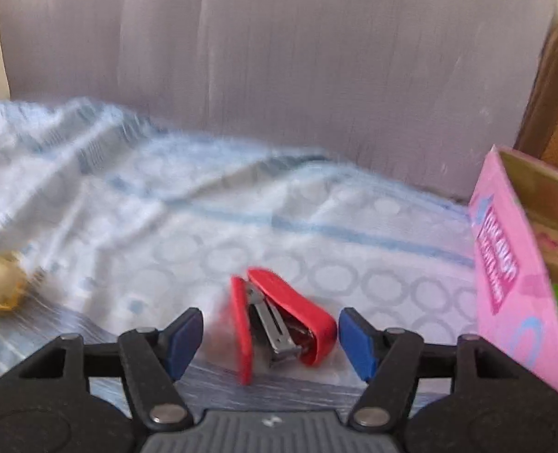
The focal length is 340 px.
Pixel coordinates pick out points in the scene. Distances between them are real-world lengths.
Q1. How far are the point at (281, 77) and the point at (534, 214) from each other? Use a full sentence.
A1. The vector from the point at (281, 77) to the point at (534, 214) has a length of 31.5 cm.

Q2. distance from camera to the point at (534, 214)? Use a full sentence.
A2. From where the picture was taken, the point at (534, 214) is about 30.4 cm away.

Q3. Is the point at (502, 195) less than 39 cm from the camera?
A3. yes

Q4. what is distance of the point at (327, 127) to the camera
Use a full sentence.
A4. In camera coordinates, the point at (327, 127) has a depth of 35.8 cm.

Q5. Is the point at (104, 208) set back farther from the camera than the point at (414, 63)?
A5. no

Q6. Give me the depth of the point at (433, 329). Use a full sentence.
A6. The range from the camera to the point at (433, 329) is 18.4 cm.

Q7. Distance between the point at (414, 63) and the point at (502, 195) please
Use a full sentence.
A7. Measured point to point, the point at (414, 63) and the point at (502, 195) are 16.0 cm apart.

